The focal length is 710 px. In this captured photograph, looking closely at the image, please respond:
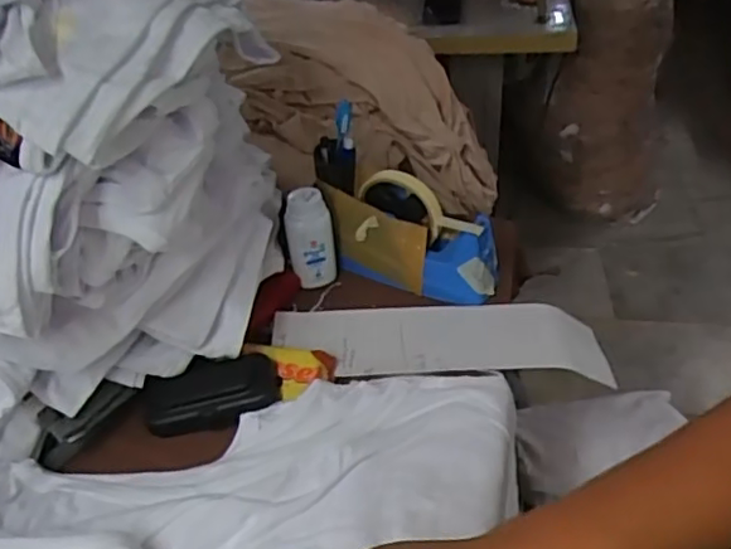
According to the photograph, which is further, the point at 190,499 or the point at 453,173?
the point at 453,173

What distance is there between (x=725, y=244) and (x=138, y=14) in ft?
6.421

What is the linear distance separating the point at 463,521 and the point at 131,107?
352 mm

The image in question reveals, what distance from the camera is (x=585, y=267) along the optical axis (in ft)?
6.326

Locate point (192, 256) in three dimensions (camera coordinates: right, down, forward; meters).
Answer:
(-0.130, -0.014, 0.532)

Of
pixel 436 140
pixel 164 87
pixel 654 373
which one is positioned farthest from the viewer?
pixel 654 373

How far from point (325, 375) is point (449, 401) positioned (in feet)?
0.344

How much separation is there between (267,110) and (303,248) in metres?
0.206

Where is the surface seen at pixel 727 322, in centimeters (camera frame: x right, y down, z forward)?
(91.9, 12.3, 179.1)

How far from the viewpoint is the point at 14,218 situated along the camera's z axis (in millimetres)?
411

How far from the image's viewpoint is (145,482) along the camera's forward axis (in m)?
0.533

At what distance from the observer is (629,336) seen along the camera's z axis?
1.710 meters

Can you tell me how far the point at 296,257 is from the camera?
2.243 ft

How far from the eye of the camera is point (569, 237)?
6.607ft

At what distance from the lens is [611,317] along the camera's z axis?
1.776m

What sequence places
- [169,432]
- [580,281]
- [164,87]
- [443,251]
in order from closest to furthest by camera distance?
[164,87] < [169,432] < [443,251] < [580,281]

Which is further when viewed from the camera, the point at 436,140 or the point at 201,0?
the point at 436,140

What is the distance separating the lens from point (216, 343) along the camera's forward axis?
0.578 metres

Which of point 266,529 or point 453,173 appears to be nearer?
point 266,529

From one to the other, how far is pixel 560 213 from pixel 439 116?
4.205 ft

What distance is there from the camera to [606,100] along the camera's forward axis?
1.782 m

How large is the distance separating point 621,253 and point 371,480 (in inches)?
64.47

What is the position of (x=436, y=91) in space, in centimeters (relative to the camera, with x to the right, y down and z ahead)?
(9.1, -23.5, 90.4)
